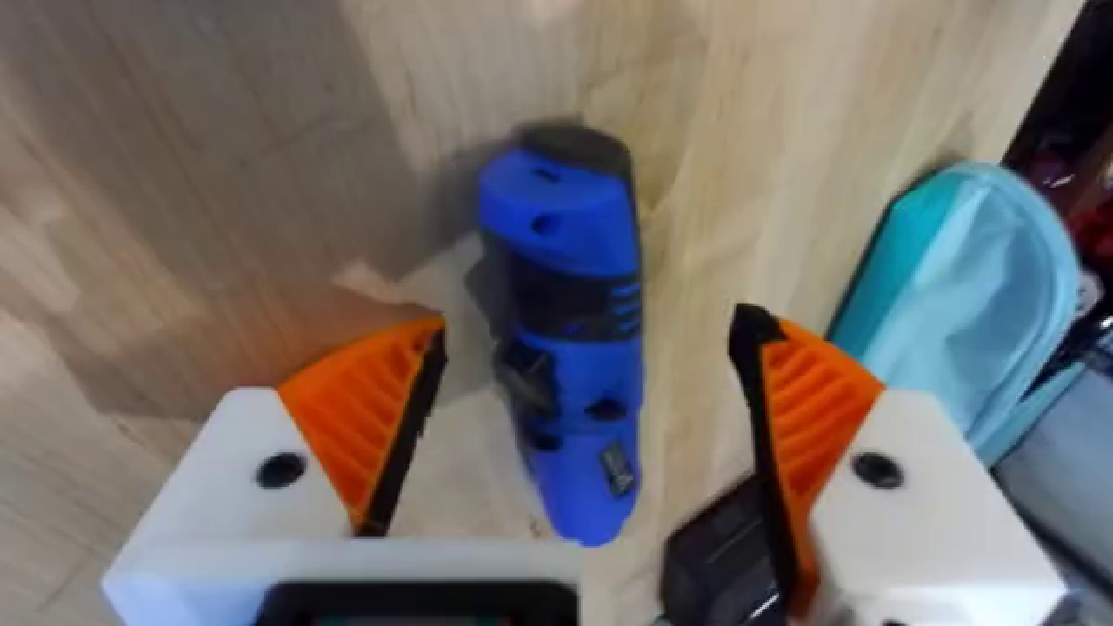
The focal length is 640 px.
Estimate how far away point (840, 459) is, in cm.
14.3
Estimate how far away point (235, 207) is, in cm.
14.0
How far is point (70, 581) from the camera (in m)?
0.179
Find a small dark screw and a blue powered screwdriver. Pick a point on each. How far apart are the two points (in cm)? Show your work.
Small dark screw: at (879, 470), depth ≈ 13.9 cm
Blue powered screwdriver: at (559, 211), depth ≈ 14.7 cm
Offset across the image ≈ 9.1 cm
Depth offset = 14.7 - 13.9 = 0.8 cm
Straight-line distance = sqrt(offset across the image^2 + depth offset^2) = sqrt(9.1^2 + 0.8^2) = 9.1 cm
